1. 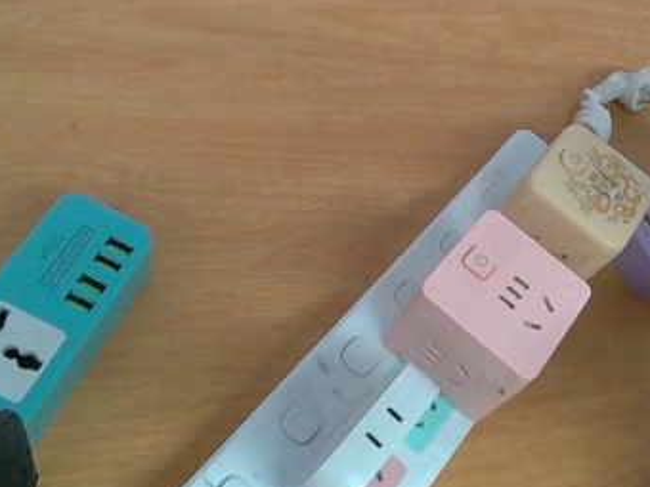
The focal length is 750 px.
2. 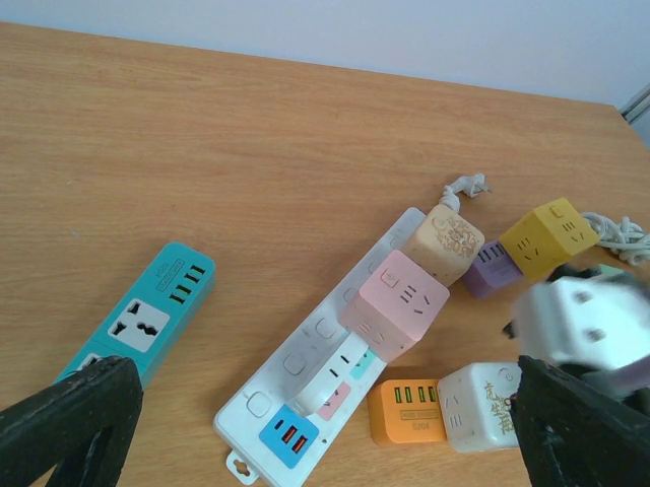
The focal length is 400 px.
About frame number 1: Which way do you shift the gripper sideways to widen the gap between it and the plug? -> left
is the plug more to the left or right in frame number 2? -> right
